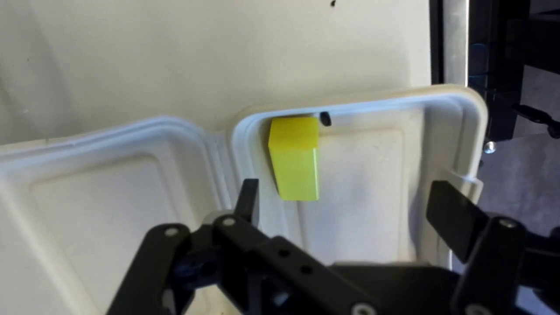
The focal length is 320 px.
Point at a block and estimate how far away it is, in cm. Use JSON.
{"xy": [297, 159], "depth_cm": 19.7}
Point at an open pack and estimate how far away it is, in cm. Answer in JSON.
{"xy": [362, 174], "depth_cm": 22.6}
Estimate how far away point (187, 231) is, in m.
0.109
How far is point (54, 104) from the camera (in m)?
0.248
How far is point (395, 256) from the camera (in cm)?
25.9
